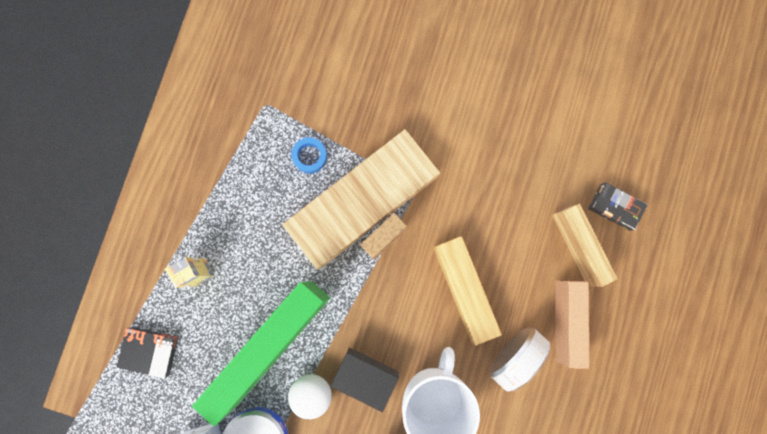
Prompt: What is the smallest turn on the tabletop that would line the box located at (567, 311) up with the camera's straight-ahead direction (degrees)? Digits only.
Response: 1

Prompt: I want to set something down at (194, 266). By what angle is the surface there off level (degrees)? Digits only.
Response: 89

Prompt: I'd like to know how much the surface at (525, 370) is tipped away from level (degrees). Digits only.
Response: 10

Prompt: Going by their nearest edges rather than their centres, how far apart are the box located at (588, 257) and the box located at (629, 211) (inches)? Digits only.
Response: 1

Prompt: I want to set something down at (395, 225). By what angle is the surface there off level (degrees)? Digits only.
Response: 0

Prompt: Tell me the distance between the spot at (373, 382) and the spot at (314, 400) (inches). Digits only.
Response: 3

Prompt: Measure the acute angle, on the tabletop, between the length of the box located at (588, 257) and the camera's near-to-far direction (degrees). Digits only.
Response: 25

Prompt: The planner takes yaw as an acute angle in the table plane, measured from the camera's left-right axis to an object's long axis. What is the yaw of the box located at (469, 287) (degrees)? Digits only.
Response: 68

